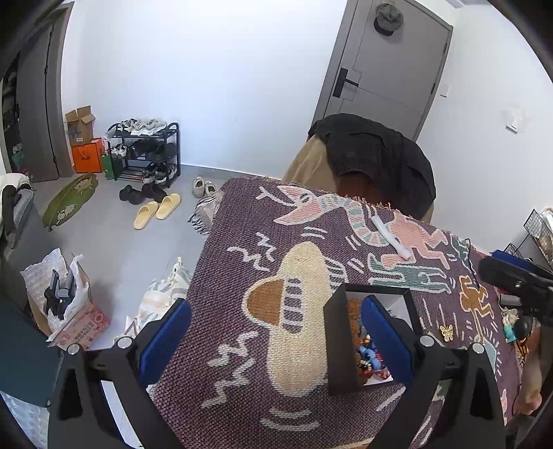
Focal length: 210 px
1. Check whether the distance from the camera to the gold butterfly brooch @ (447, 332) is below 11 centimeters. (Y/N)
N
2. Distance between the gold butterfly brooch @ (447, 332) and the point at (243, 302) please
Estimated: 34.2 centimeters.
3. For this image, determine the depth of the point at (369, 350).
Maybe 17.3 centimeters.
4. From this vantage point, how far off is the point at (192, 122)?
141.8 centimeters.
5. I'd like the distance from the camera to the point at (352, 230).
39.1 centimeters, roughly.
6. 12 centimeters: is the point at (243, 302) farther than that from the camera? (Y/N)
Y
